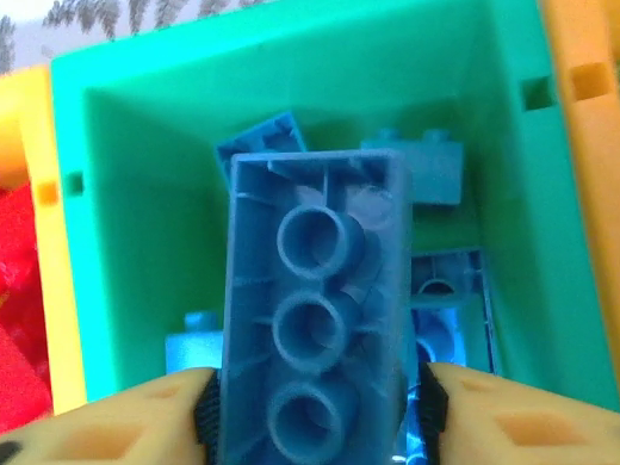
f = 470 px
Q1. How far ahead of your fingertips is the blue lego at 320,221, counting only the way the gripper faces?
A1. 12 millimeters

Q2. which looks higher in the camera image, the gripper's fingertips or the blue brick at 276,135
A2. the blue brick at 276,135

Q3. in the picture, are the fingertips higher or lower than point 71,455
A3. higher

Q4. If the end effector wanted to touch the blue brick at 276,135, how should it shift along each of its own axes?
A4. left: 13 millimeters, then up: 31 millimeters, then forward: 72 millimeters

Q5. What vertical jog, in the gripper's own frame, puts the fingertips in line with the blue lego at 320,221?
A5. up: 31 millimeters

